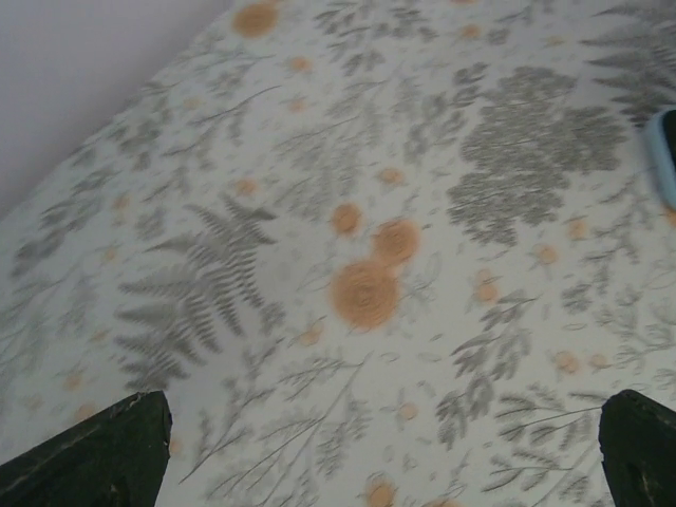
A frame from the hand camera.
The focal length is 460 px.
end effector to the light blue phone case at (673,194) axial: 21.5 cm
end effector lateral offset to the light blue phone case: 19.0 cm to the right
